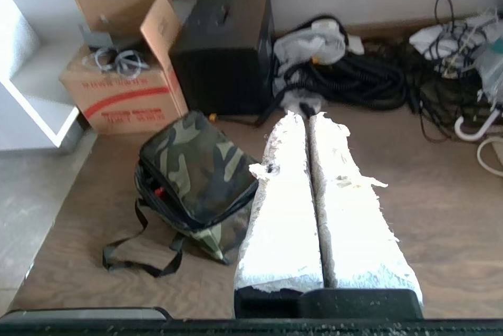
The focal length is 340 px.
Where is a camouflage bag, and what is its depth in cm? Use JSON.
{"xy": [196, 183], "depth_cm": 73.2}
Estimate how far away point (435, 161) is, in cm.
90.7
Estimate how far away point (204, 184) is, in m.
0.73
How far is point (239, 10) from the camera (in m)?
1.07
